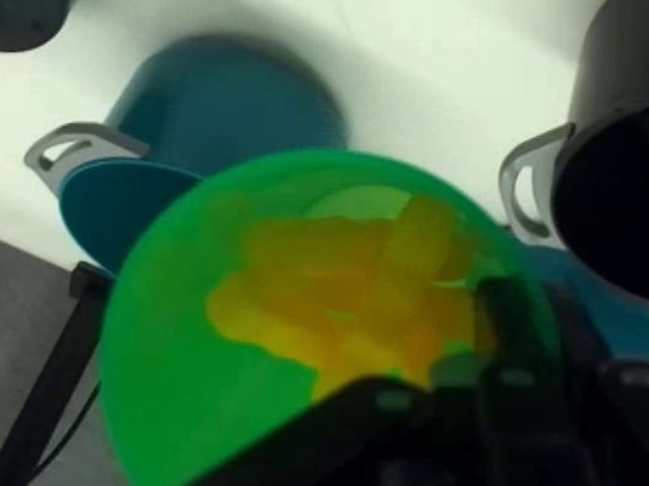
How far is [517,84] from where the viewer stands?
0.349m

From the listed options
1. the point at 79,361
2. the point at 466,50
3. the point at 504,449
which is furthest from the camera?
the point at 79,361

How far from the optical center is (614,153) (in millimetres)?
312

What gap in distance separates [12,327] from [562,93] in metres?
0.802

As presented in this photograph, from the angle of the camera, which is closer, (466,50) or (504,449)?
(504,449)

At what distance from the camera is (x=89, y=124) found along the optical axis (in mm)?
331

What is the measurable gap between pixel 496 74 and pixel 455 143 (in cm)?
4.5

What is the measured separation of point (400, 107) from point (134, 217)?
126 millimetres

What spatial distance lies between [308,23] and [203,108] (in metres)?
0.054

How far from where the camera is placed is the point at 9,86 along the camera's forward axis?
0.438m

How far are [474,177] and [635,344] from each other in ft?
0.337

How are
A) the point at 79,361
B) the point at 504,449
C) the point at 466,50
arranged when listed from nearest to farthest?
the point at 504,449
the point at 466,50
the point at 79,361

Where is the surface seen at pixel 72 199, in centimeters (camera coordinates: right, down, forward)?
(-10.4, -1.8, 37.0)

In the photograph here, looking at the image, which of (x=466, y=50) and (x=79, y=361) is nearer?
(x=466, y=50)

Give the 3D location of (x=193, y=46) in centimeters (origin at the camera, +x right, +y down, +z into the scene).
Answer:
(-5.5, -8.3, 37.4)

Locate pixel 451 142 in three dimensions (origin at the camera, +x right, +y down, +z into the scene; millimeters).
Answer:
(56, -44, 384)

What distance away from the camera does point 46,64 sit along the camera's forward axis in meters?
0.418

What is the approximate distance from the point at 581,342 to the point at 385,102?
24.9cm

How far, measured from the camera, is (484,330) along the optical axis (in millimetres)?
151

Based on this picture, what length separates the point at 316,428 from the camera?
4.52 inches

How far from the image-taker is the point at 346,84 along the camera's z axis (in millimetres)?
374

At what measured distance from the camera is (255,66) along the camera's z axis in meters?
0.365
